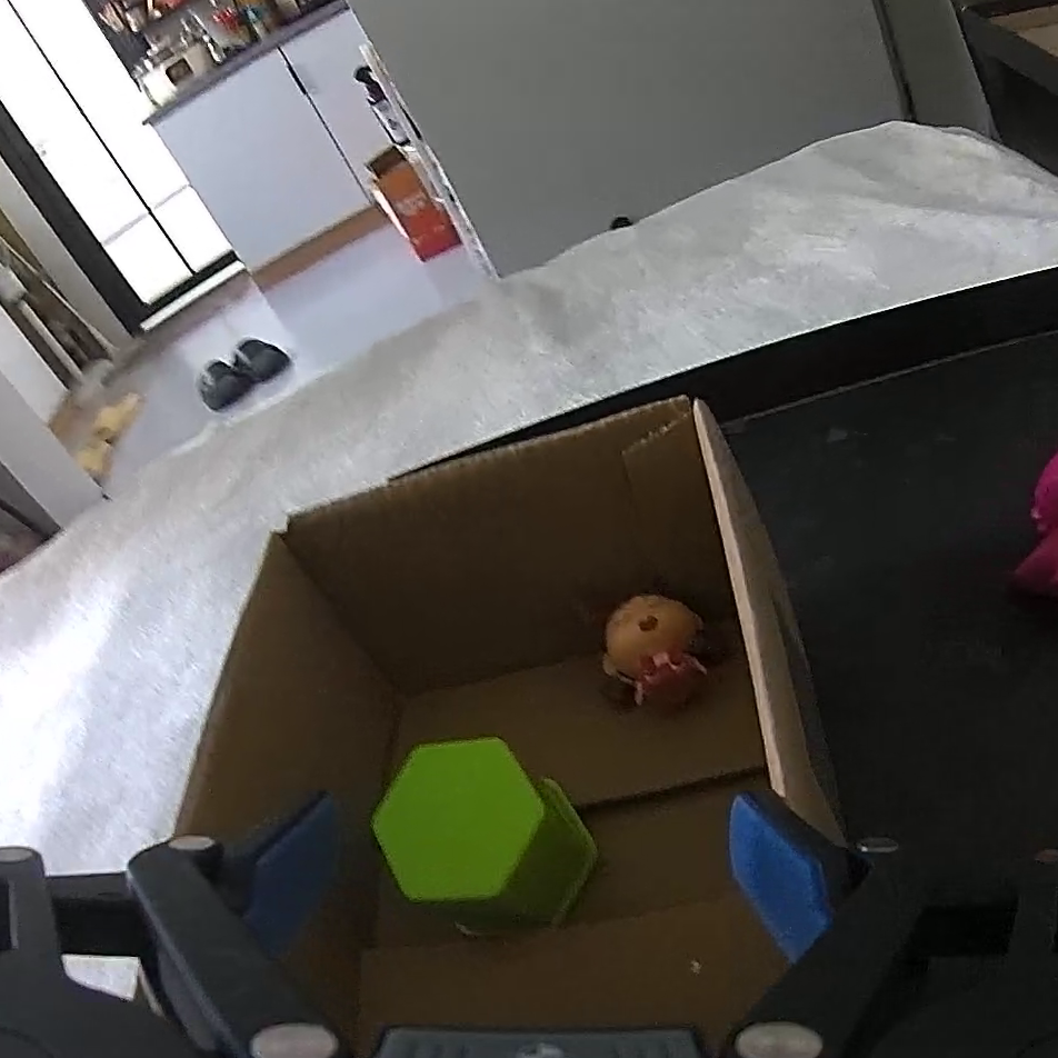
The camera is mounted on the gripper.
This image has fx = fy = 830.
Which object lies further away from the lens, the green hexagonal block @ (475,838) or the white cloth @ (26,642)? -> the white cloth
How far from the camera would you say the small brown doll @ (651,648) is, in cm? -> 25.6 centimeters
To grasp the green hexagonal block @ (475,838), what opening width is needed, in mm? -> 44 millimeters
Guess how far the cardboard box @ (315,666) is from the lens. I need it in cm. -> 27.0 centimeters
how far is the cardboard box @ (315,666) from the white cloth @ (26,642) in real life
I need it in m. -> 0.428 meters
